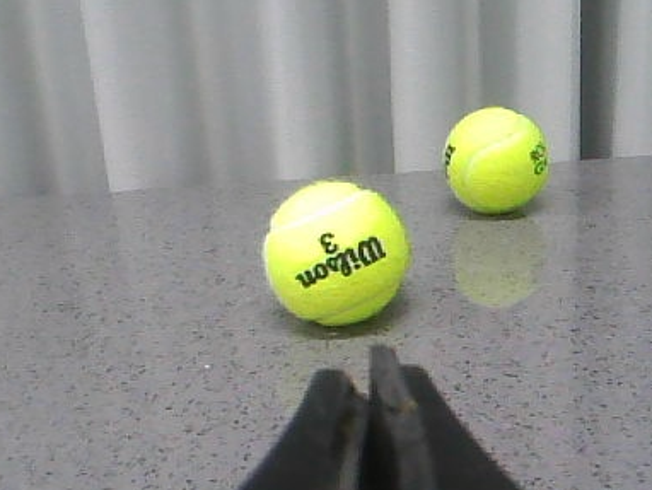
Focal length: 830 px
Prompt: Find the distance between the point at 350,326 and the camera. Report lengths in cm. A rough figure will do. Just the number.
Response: 39

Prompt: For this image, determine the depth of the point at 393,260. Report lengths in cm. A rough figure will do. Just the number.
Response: 38

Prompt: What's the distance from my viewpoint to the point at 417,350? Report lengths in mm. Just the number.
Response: 366

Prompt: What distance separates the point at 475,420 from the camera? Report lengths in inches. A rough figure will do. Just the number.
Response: 12

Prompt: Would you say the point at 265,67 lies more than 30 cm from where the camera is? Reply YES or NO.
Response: YES

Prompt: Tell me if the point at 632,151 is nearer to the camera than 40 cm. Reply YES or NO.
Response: NO

